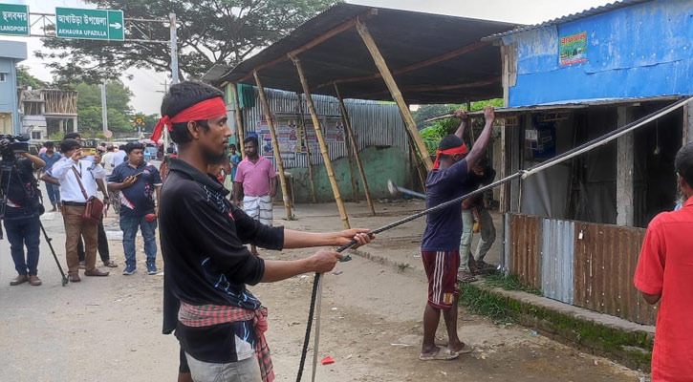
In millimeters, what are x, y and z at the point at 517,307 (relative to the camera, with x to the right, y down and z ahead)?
(1668, 1132, 5398)

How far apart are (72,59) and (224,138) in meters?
23.4

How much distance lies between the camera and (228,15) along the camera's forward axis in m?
21.8

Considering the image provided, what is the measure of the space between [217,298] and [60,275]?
6778mm

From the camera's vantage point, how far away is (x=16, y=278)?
736cm

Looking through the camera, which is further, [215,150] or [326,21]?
[326,21]

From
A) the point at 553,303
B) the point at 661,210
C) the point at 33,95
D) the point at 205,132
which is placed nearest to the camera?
the point at 205,132

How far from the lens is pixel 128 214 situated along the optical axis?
7.70 meters

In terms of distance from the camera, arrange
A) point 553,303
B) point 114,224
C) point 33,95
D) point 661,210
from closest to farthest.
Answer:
point 553,303, point 661,210, point 114,224, point 33,95

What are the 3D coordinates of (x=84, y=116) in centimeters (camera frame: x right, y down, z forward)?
(-2701, -764, 5709)

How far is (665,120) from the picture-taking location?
6.39 meters

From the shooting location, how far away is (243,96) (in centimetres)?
1427

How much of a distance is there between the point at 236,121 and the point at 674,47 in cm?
1126

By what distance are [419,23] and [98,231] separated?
18.1 feet

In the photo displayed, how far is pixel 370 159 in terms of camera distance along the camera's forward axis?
15.9m

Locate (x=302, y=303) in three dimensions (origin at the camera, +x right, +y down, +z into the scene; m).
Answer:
(-0.51, 1.31, 6.46)

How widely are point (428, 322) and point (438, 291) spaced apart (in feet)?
0.92

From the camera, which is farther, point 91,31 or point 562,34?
point 91,31

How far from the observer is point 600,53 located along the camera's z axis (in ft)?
17.0

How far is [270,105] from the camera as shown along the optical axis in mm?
14484

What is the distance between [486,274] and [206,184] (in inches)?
192

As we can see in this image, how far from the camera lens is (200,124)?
2221 millimetres

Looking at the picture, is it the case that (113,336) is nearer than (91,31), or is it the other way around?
(113,336)
